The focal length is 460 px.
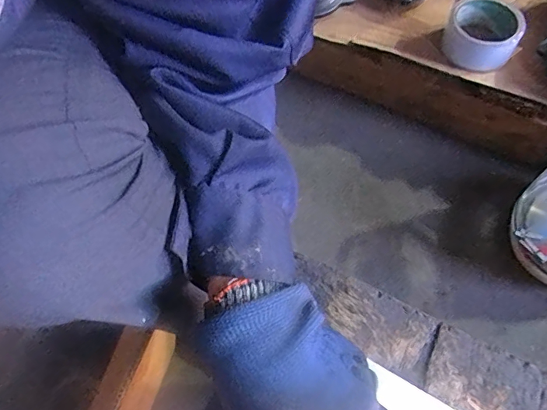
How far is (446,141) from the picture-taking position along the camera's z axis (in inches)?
27.53

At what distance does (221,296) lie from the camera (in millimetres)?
250

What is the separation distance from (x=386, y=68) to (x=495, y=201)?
250mm

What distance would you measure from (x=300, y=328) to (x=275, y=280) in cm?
3.0

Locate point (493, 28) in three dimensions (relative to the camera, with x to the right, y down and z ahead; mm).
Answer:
(299, -240, 621)

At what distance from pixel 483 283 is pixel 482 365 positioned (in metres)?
0.331

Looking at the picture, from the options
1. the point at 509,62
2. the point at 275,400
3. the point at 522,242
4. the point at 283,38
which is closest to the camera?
the point at 275,400

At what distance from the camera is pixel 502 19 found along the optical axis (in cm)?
60.6

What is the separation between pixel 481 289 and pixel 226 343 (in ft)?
1.591

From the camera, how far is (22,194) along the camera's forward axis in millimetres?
173

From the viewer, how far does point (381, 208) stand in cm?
67.1

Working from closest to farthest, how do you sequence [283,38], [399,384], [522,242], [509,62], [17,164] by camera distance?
[17,164], [283,38], [399,384], [522,242], [509,62]

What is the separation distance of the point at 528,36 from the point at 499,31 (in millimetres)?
43

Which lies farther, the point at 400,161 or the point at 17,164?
the point at 400,161

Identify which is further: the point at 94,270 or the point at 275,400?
the point at 275,400

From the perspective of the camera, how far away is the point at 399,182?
2.265ft

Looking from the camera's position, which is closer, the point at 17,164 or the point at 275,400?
the point at 17,164

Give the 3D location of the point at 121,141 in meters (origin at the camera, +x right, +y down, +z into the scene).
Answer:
(-0.070, -0.029, 0.213)

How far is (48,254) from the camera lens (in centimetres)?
17.7

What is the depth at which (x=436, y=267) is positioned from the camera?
24.62 inches

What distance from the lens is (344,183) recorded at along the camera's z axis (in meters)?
0.692

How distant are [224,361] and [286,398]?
1.46 inches

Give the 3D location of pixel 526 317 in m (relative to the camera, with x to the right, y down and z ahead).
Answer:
(0.330, 0.147, 0.589)
